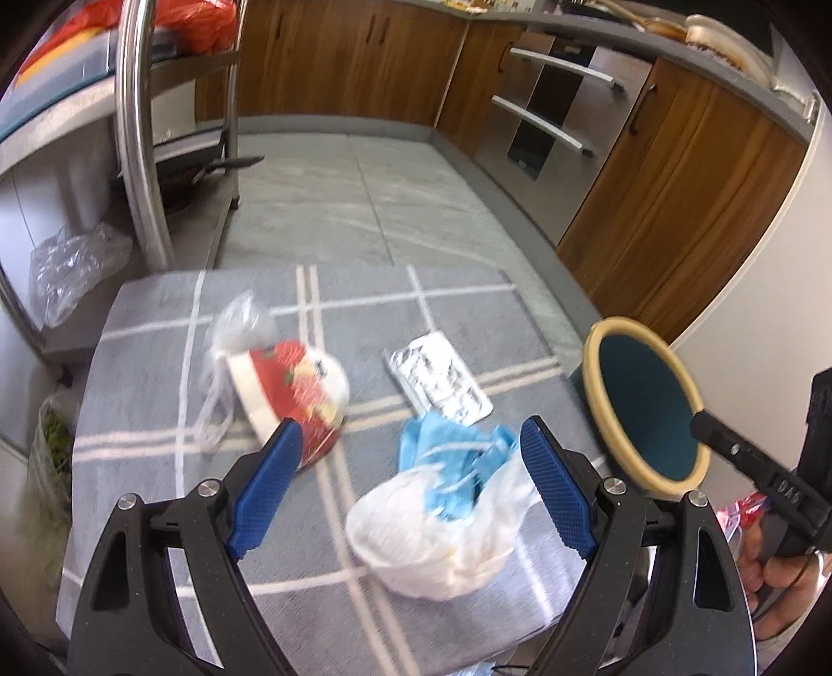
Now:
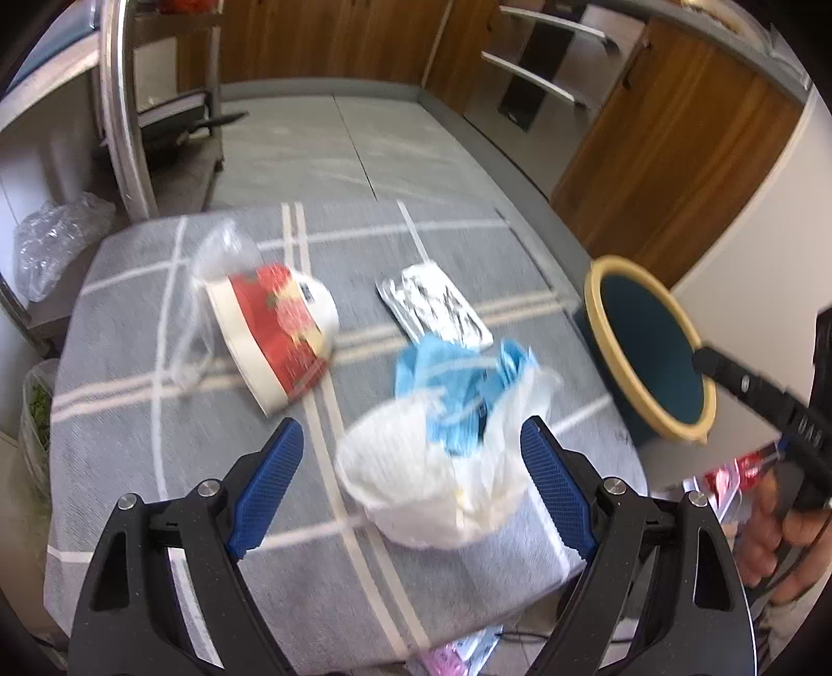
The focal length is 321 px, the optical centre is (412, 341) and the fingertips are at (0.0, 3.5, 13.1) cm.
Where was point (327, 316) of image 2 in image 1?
[339, 389]
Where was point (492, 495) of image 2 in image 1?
[481, 557]
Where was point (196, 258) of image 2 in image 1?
[216, 325]
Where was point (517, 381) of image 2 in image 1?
[507, 463]
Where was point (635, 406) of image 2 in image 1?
[624, 467]
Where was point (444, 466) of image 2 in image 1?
[440, 531]
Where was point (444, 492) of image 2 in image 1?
[438, 554]
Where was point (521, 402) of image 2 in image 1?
[510, 479]
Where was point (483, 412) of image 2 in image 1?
[478, 481]
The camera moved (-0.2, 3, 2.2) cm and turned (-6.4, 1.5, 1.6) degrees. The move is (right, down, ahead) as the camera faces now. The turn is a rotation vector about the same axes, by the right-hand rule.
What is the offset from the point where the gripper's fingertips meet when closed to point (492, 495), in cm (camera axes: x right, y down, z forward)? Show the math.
Same point in image 1: (481, 557)
Lens distortion: too large to triangulate
Depth by eye ≈ 14.6 cm
Right of the camera ≈ 4.1 cm
Down from the camera ≈ 7.8 cm
From the fingertips = (right, down, depth) - fingertips = (4.1, 7.8, 14.6) - (0.0, 3.5, 13.1) = (4.1, 4.3, 1.5) cm
Between the fingers? no
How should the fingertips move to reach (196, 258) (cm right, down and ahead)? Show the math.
Same point in image 1: (216, 325)
Lens distortion: too large to triangulate
Depth by eye ≈ 18.8 cm
Right of the camera ≈ -15.6 cm
Down from the camera ≈ -6.0 cm
From the fingertips = (right, down, depth) - fingertips = (-15.6, -6.0, 18.8) - (0.0, 3.5, 13.1) = (-15.6, -9.5, 5.7) cm
Between the fingers? no
